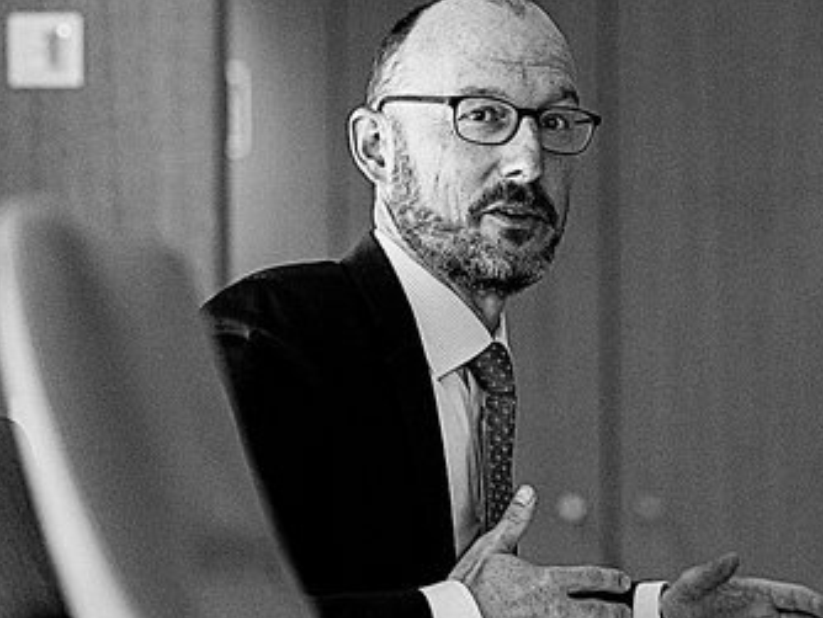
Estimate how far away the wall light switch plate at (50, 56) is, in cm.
558.0
